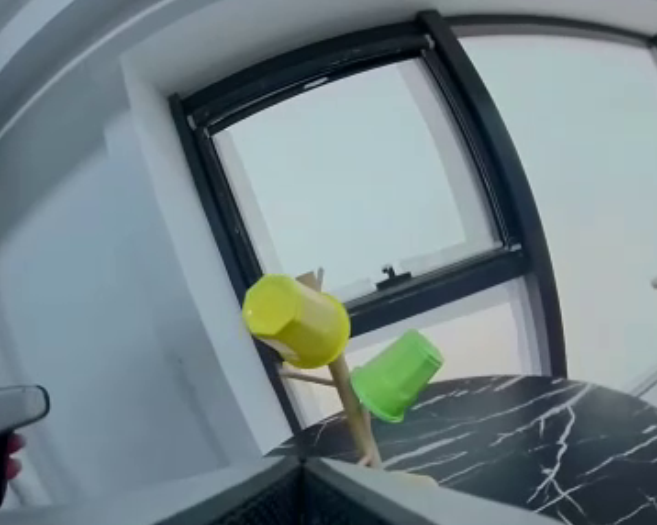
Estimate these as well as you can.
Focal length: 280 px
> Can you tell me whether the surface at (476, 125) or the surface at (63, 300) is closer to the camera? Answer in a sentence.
The nearer to the camera, of the surface at (476, 125) and the surface at (63, 300), is the surface at (63, 300).
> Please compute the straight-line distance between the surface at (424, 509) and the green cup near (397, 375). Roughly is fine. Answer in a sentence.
The vector from the surface at (424, 509) to the green cup near (397, 375) has a length of 19 centimetres.
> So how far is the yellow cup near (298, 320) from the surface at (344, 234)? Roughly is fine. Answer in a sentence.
The distance separating the yellow cup near (298, 320) and the surface at (344, 234) is roughly 75 centimetres.
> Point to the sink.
This photo doesn't show any sink.
